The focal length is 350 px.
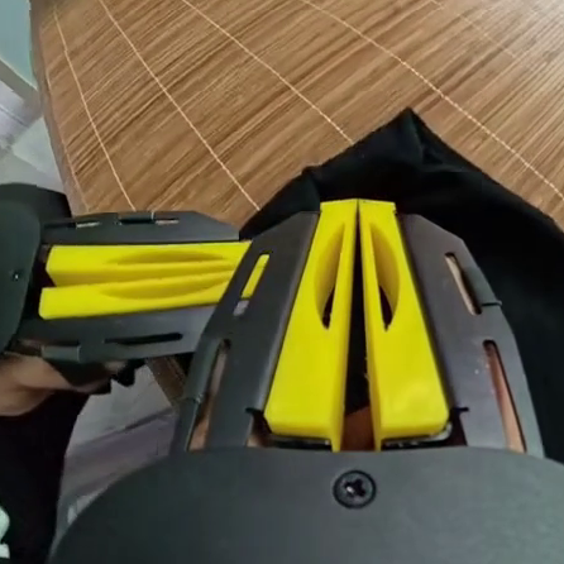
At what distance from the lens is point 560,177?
18.1 centimetres

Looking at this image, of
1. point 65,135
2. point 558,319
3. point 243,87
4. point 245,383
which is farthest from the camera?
point 65,135

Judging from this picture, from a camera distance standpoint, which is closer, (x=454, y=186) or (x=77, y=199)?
(x=454, y=186)

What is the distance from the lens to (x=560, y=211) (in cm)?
17.9

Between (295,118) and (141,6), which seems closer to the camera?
(295,118)

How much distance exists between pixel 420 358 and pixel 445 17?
12.09 inches

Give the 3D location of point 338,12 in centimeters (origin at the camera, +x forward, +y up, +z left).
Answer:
(25.7, 24.3, -4.1)

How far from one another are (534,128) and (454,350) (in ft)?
0.733

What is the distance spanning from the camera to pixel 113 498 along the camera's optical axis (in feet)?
0.176

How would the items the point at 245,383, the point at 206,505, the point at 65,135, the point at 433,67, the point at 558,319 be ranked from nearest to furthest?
the point at 206,505 < the point at 245,383 < the point at 558,319 < the point at 433,67 < the point at 65,135

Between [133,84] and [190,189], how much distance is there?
16.2cm

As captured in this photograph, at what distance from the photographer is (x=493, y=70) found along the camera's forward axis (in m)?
0.205

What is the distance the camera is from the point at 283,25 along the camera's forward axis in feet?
0.890

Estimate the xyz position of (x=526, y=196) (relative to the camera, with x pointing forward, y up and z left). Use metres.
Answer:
(0.187, 0.052, -0.159)

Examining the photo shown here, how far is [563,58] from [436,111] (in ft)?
0.440

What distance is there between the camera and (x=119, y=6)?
37.1 centimetres

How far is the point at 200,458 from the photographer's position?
58 mm

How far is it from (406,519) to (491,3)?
36.9 cm

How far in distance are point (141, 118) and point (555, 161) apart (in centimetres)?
35.2

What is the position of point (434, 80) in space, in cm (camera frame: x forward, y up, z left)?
(21.9, 15.2, -11.1)

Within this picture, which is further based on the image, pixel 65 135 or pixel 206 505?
pixel 65 135

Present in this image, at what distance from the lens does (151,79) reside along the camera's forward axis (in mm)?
308

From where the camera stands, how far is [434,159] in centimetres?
19.7
